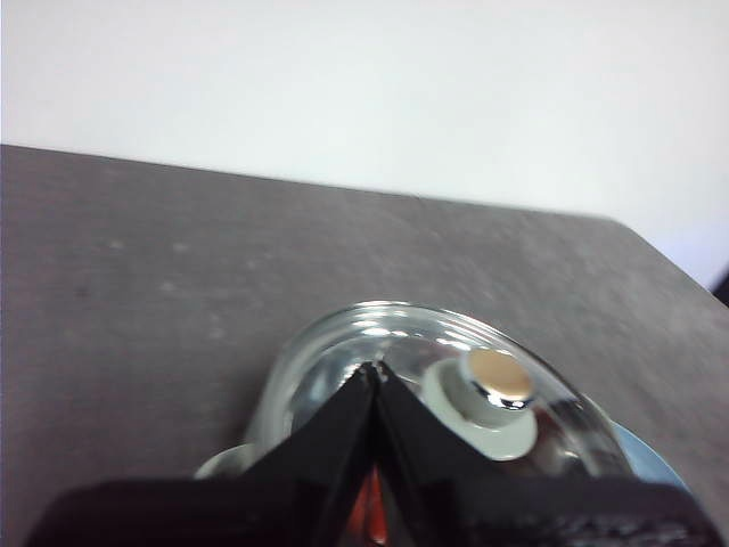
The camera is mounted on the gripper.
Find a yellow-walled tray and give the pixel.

not in this picture

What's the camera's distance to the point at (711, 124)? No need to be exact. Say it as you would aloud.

ninety-eight centimetres

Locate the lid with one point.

(376, 343)

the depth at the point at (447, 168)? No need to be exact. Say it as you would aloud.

eighty-seven centimetres

